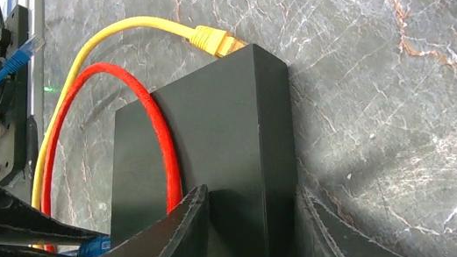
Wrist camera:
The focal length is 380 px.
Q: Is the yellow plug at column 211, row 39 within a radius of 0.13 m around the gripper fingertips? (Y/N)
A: Y
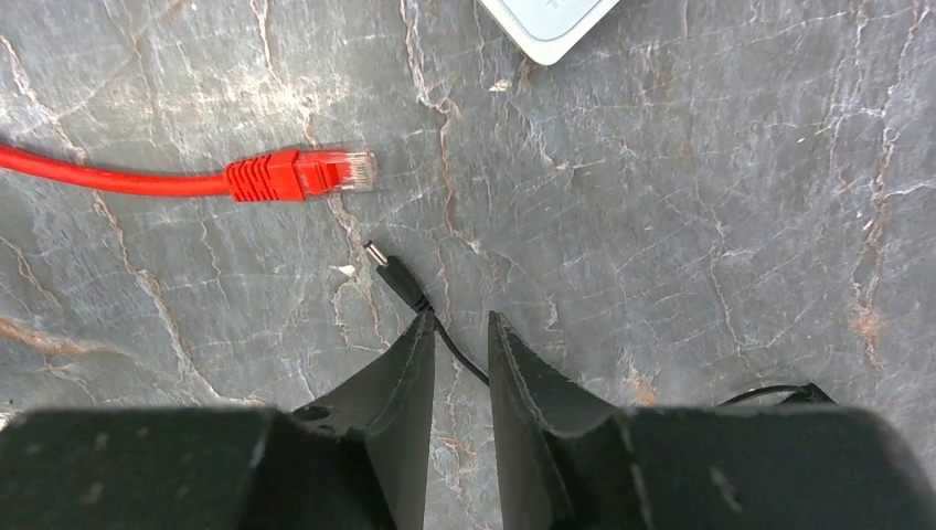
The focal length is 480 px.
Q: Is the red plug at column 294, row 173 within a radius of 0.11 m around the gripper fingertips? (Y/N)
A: Y
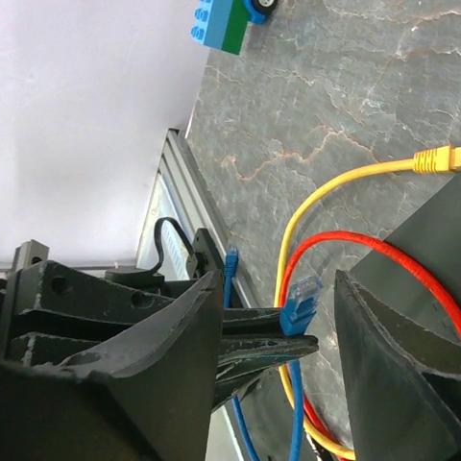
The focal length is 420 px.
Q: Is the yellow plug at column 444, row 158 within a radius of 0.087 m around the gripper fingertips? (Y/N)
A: N
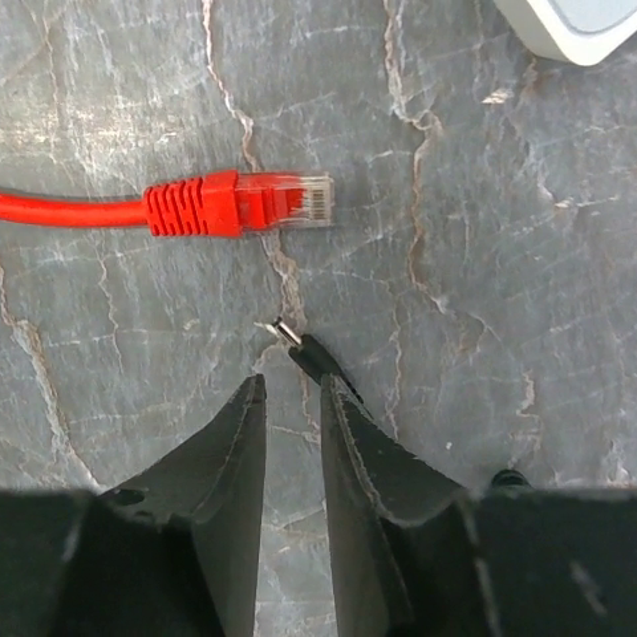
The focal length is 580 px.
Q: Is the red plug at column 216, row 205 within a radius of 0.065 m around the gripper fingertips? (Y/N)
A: Y
